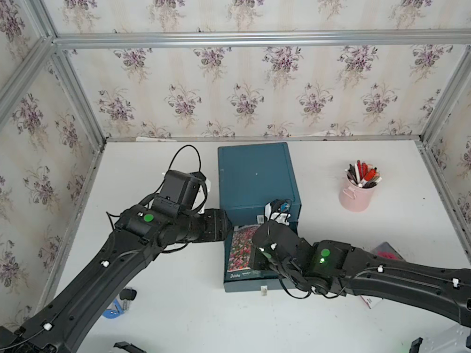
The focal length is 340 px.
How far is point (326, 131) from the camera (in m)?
1.254
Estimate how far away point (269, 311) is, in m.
0.861
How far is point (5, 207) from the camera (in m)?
0.803
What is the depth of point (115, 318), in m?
0.831
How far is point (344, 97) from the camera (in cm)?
115.7
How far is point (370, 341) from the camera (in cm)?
82.4
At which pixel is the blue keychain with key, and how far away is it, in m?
(127, 295), 0.843 m
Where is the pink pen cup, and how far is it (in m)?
(355, 198), 0.973 m
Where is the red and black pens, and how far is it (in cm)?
(358, 173), 100.1 cm
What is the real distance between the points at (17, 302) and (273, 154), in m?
0.725
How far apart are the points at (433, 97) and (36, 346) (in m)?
1.222
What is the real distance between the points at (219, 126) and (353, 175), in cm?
50.0
